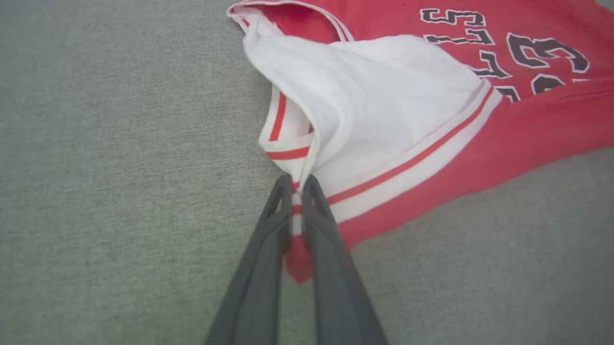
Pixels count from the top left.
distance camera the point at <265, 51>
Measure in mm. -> Around 125 mm.
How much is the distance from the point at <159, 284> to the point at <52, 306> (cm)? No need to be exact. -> Around 5 cm, point to point.
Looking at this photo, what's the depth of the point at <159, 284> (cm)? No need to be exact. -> Approximately 11 cm.
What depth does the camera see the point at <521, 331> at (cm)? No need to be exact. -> Its depth is about 12 cm.
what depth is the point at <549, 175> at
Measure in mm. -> Estimated at 154 mm.
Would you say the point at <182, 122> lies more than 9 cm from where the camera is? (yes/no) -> yes
